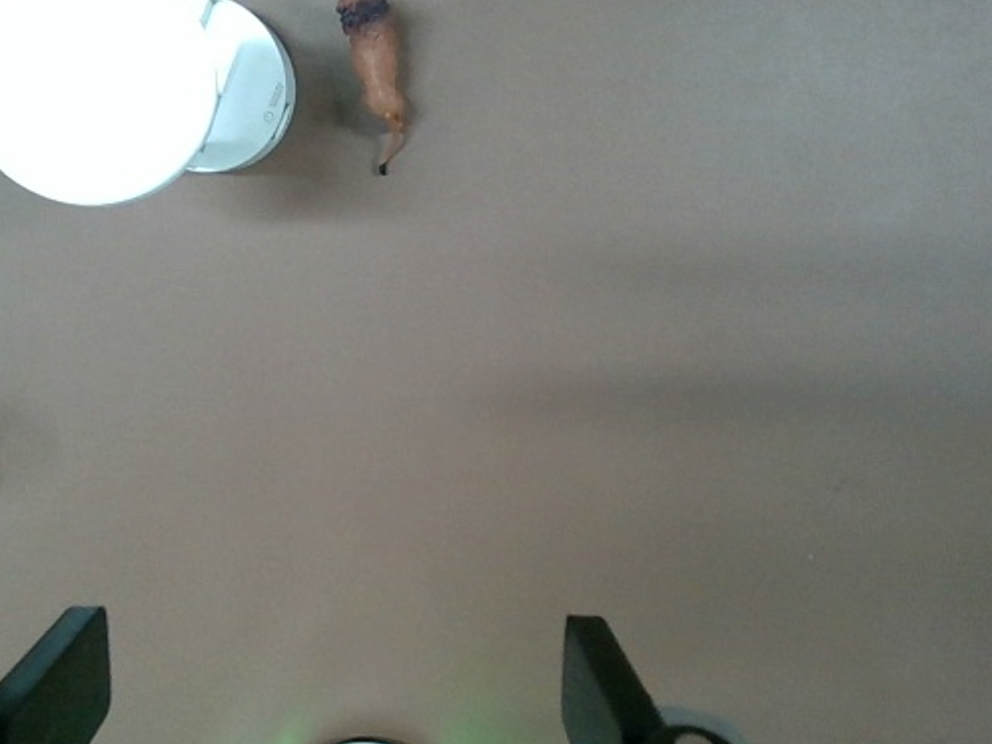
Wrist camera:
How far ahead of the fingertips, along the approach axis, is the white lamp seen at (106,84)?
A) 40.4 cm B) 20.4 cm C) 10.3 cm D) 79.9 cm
B
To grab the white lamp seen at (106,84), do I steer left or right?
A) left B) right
A
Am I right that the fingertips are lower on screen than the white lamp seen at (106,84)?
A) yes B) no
A
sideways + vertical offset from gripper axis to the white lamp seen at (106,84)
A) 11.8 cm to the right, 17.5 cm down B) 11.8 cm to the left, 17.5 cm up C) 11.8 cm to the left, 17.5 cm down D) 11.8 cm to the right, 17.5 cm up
B
